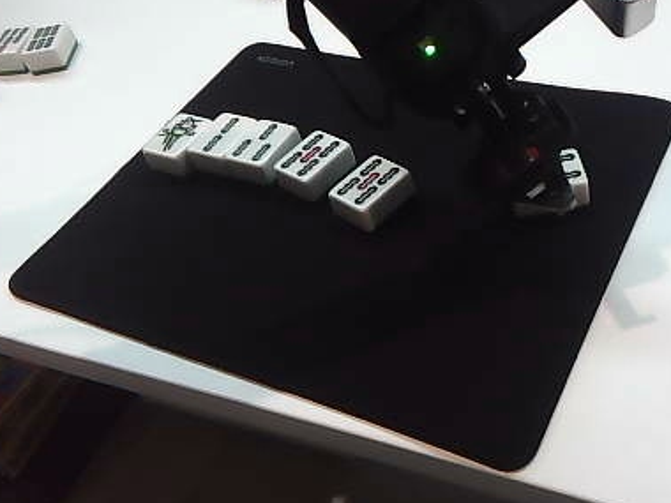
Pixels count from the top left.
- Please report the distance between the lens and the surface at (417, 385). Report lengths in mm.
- roughly 414 mm
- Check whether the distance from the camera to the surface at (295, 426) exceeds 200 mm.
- yes
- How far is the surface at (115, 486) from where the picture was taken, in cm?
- roughly 140.6 cm
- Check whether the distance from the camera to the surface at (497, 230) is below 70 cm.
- yes
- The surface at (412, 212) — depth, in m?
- roughly 0.502 m
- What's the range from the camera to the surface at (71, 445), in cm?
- roughly 137.9 cm
